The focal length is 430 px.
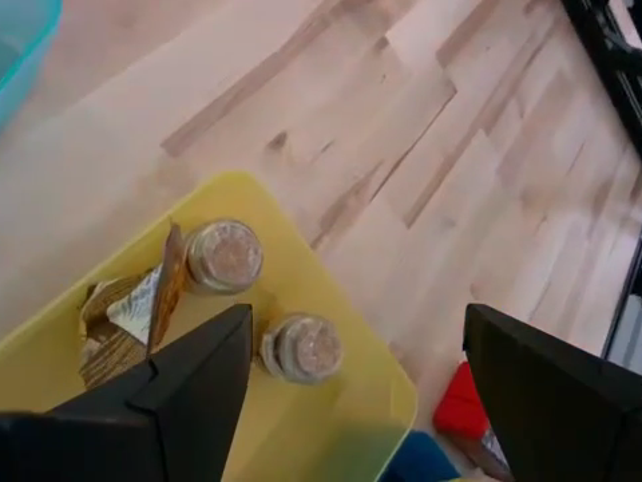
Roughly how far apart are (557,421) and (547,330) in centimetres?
44.7

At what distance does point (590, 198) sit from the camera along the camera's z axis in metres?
0.548

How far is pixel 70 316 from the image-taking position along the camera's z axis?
0.744ft

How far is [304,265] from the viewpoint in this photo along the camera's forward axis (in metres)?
0.251

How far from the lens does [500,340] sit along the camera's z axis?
89 millimetres

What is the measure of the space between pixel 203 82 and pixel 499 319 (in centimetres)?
25.1

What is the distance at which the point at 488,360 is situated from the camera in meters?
0.094

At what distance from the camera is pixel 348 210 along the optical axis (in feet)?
1.101

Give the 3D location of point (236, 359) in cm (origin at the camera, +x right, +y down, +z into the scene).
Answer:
(-1.7, 2.4, 8.9)

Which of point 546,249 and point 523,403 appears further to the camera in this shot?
point 546,249

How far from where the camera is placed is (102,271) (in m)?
0.236

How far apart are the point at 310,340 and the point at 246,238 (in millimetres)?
65

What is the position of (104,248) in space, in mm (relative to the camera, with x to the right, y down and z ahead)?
(-120, 4, 240)

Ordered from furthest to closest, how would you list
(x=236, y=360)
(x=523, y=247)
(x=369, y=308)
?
(x=523, y=247)
(x=369, y=308)
(x=236, y=360)

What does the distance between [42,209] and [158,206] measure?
0.194 ft

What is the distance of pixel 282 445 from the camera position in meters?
0.282

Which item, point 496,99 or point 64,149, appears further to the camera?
point 496,99
